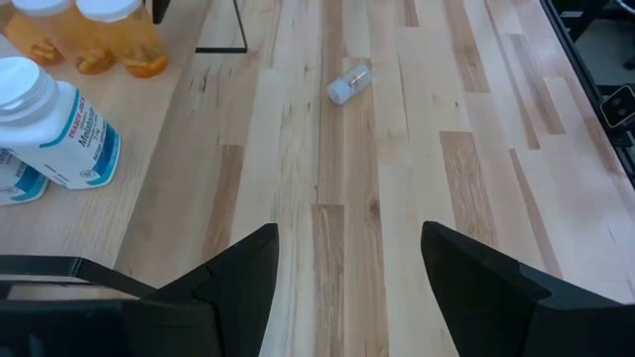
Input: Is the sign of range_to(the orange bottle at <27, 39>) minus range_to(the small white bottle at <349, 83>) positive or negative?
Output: Negative.
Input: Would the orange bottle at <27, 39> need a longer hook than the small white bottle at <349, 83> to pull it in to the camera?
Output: No.
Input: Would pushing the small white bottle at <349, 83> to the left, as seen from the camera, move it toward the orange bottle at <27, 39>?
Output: Yes.
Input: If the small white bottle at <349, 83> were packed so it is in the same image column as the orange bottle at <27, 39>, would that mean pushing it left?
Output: Yes.
